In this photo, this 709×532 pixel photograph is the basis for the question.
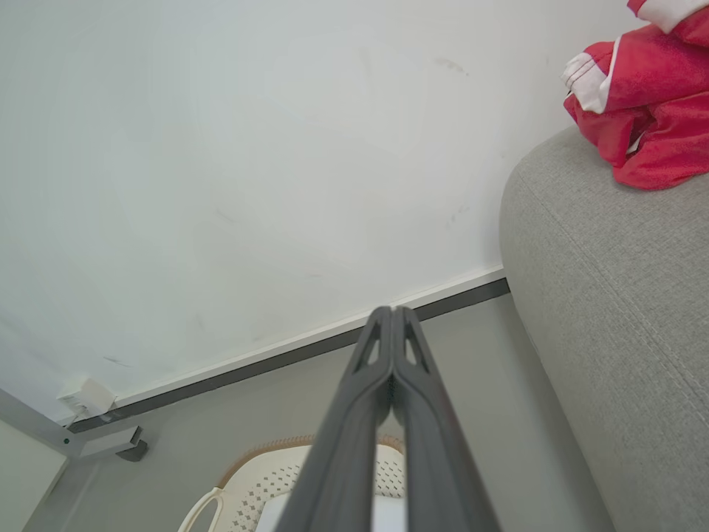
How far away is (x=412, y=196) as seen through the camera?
24.07 inches

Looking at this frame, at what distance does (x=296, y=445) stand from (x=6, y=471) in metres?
0.668

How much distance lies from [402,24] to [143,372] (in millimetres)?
917

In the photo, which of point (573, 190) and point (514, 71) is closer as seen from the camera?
point (573, 190)

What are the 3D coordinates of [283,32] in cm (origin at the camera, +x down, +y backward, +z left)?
(-30.6, -49.8, 9.1)

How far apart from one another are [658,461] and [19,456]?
1.075 meters

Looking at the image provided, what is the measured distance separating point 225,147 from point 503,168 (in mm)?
439

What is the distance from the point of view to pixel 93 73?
54.3 cm

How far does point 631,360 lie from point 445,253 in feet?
1.575

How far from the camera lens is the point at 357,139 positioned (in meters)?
0.567

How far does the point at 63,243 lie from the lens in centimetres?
70.6

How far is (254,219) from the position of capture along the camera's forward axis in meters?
0.655

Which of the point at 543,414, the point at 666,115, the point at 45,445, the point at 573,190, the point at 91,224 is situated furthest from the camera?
the point at 45,445

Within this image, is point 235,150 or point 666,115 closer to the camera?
point 666,115

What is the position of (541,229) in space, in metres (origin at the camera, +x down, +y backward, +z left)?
(-0.036, -0.329, -0.180)

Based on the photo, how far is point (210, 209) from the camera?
2.130ft

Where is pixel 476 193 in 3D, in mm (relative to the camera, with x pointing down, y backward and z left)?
(-125, -600, -207)

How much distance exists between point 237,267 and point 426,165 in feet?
1.313

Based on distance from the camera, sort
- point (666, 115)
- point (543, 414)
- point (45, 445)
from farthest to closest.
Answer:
point (45, 445)
point (543, 414)
point (666, 115)

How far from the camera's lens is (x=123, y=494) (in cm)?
77.9

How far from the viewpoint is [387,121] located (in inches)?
21.61

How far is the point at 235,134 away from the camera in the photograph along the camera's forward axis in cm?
57.7

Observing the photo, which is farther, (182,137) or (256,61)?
(182,137)
